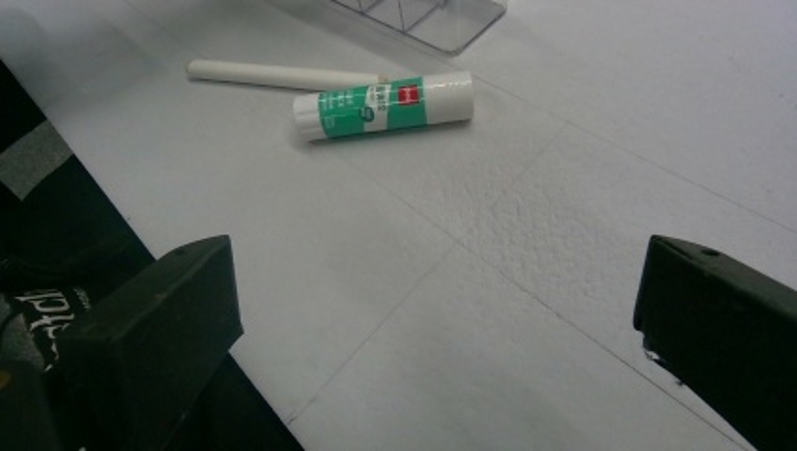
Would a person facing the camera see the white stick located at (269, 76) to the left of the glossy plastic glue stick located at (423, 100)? no
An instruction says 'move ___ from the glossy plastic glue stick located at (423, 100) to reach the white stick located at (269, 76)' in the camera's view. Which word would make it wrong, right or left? right
